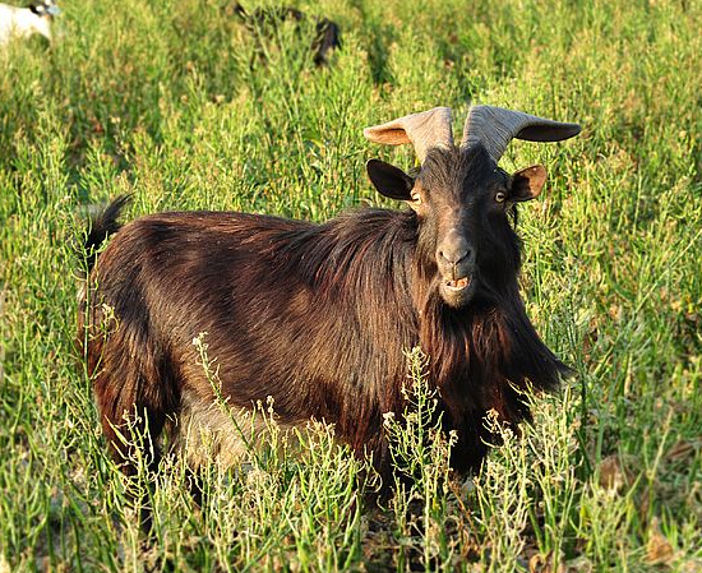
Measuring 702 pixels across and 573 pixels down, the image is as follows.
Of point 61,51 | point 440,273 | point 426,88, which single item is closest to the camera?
point 440,273

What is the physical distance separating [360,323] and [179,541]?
1.08m

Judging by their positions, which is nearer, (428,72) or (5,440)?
(5,440)

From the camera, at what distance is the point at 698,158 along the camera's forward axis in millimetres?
5978

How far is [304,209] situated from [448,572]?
8.49 ft

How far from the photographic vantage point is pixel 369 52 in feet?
27.9

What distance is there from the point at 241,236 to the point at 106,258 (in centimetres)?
55

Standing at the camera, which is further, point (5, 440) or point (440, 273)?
point (5, 440)

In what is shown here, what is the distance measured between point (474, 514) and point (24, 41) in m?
6.28

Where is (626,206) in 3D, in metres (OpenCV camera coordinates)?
(1.28, -0.37, 4.48)

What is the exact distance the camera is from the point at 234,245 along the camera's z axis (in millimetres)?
3654

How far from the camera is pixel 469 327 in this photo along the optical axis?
3226 mm

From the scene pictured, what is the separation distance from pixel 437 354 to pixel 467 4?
7.06 m

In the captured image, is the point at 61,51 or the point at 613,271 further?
the point at 61,51

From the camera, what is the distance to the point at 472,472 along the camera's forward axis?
3486 millimetres

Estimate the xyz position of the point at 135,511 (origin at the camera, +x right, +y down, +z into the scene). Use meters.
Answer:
(-0.58, 0.60, 2.57)

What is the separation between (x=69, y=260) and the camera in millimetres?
3700

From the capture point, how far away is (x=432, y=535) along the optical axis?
2260mm

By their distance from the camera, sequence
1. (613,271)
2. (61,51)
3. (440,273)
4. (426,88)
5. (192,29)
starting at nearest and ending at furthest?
(440,273)
(613,271)
(426,88)
(61,51)
(192,29)

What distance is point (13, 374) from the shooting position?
356cm

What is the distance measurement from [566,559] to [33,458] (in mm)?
1856

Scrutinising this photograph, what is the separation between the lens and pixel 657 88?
20.9 feet

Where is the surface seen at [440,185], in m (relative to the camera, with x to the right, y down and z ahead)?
(0.29, -0.32, 3.08)
